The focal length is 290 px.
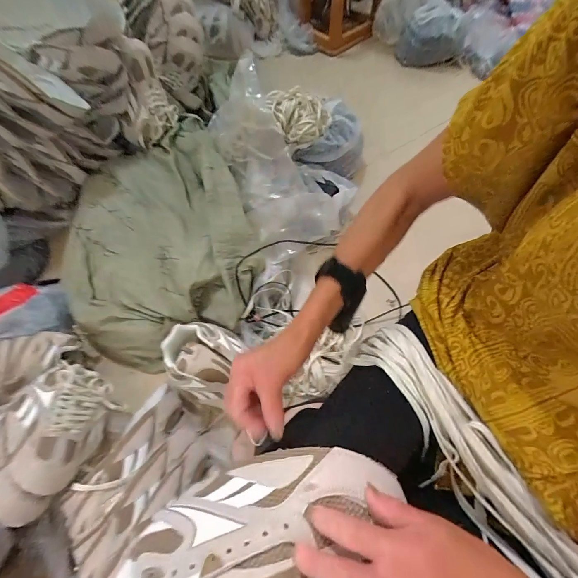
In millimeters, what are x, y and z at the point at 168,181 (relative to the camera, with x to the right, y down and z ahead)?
(-333, -297, 806)

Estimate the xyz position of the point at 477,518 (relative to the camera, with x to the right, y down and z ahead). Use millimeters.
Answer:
(167, 203, 257)

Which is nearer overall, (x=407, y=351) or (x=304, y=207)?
(x=407, y=351)

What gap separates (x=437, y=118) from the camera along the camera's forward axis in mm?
1028

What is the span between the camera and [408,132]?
38.21 inches

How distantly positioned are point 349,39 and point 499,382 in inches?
62.06

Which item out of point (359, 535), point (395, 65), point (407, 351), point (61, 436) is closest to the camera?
point (359, 535)

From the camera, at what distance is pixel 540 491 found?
21.9 cm

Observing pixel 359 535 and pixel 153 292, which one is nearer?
pixel 359 535

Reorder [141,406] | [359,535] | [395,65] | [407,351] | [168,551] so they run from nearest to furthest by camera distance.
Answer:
1. [359,535]
2. [168,551]
3. [407,351]
4. [141,406]
5. [395,65]

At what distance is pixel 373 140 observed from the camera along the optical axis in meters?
0.897

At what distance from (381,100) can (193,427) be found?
108.7 cm

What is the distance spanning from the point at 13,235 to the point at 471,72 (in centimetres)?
166.1

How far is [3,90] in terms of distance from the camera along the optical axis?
589mm

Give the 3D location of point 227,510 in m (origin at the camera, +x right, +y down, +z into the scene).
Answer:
(-0.050, 0.179, 0.236)

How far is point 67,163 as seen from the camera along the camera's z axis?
2.544ft

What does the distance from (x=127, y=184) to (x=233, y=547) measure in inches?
32.71

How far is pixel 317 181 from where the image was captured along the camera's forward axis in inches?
31.17

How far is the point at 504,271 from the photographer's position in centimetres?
22.0

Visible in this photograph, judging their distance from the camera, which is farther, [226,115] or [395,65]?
[395,65]

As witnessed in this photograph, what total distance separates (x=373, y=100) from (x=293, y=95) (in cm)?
34.2

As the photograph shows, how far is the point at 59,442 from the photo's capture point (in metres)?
0.492

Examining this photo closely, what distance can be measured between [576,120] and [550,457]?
0.752ft
